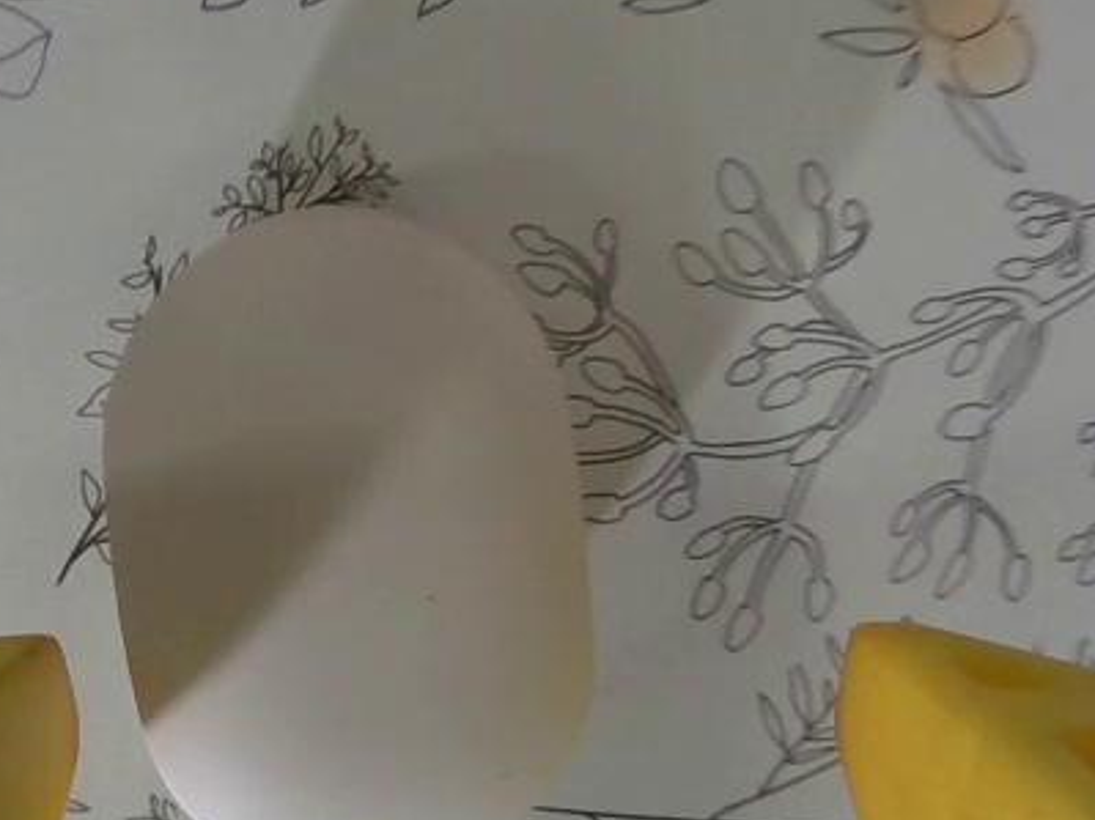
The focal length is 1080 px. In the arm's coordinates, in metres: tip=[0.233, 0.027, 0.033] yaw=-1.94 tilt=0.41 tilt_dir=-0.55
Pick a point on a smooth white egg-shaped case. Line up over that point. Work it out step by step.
Smooth white egg-shaped case: at (349, 541)
Going straight down, the gripper lands at: (460, 687)
Gap right in the image ≈ -0.010 m
Gap up in the image ≈ 0.014 m
Image right, in the arm's axes = (cos(yaw), sin(yaw)) = (cos(-1.94), sin(-1.94)) = (-0.361, -0.933)
Image up, in the arm's axes = (-sin(yaw), cos(yaw)) = (0.933, -0.361)
Move = gap right * image right + gap up * image up = -0.010 * (-0.361, -0.933) + 0.014 * (0.933, -0.361) = (0.017, 0.004) m
New position = tip + move = (0.233, 0.027) + (0.017, 0.004) = (0.250, 0.031) m
Distance to move = sqrt(0.017^2 + 0.004^2) = 0.017 m
Lined up before the move (within 0.02 m)? 0.017 < 0.02, so yes
